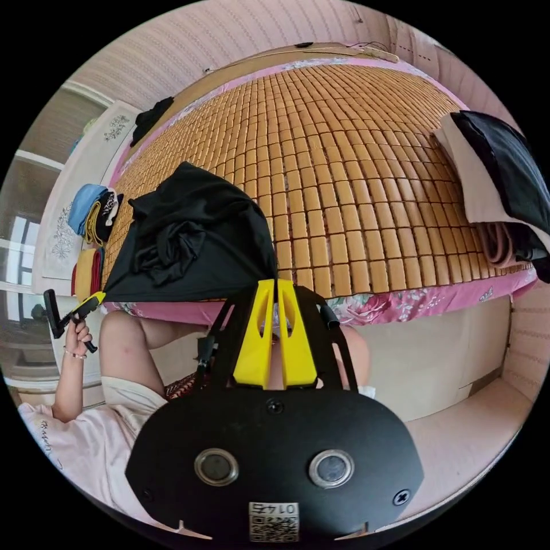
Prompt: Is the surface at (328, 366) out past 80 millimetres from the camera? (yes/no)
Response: No.

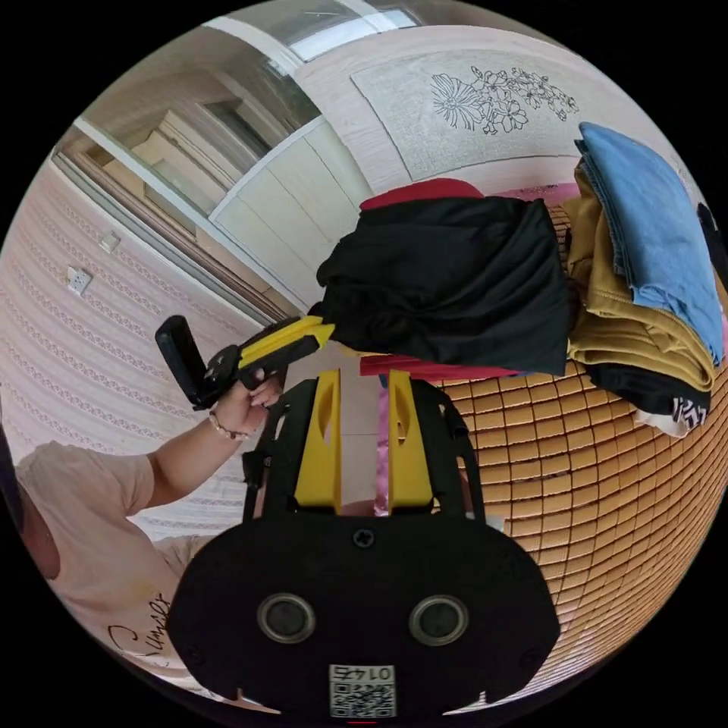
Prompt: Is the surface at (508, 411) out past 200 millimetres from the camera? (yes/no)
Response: Yes.

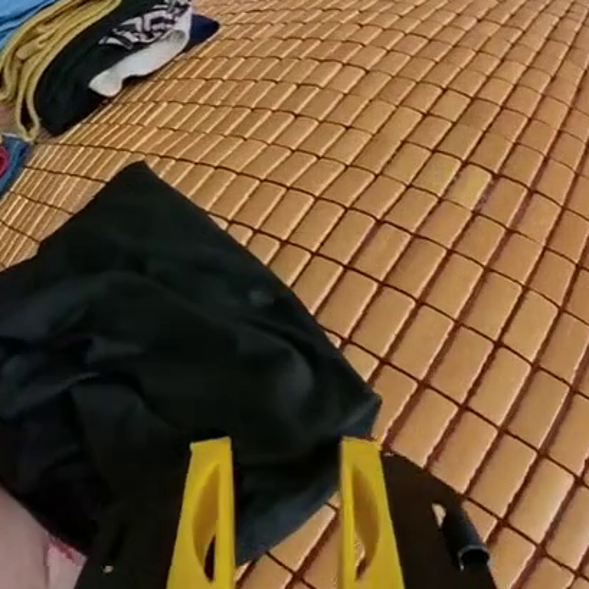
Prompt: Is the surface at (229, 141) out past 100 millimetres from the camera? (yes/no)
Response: Yes.

